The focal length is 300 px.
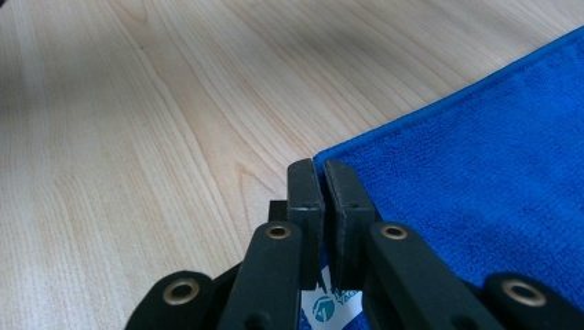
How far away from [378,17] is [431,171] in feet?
0.41

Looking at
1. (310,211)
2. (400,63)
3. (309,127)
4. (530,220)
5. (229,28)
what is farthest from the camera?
(229,28)

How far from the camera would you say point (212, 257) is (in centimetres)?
12.1

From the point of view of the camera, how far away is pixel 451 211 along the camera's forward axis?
0.359 ft

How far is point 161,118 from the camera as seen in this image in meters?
0.16

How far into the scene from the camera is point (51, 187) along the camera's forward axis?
140 millimetres

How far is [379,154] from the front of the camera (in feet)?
0.43

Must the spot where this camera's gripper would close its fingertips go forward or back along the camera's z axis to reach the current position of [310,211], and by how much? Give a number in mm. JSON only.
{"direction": "back", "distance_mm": 37}

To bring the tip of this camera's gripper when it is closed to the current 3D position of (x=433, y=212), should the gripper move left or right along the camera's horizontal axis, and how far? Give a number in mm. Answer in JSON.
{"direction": "right", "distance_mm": 44}

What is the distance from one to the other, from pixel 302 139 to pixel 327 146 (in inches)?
0.51

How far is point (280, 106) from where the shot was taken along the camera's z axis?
6.33 inches

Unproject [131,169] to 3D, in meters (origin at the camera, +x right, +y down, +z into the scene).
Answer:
(-0.077, 0.002, 0.144)

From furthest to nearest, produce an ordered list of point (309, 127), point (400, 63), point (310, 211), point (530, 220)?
point (400, 63) > point (309, 127) > point (530, 220) > point (310, 211)

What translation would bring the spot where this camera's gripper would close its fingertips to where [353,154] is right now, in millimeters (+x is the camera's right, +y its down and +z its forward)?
(19, -11, 20)

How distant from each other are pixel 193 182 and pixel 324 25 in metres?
0.13

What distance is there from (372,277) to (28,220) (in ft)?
0.49

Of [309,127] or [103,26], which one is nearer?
[309,127]

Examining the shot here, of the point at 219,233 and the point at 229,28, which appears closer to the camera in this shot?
the point at 219,233

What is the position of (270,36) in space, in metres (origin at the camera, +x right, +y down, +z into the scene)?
(-0.013, -0.083, 0.192)

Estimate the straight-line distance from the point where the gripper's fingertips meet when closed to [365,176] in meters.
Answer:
0.03

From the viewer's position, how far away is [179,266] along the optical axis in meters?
0.12

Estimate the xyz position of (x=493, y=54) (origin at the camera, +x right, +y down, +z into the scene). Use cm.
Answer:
(12.0, -6.6, 17.6)

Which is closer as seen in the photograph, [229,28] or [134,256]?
[134,256]

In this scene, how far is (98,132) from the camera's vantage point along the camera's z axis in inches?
6.15

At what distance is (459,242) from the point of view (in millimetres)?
100

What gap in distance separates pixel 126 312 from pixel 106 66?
14.6 cm

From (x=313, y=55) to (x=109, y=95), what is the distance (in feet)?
0.40
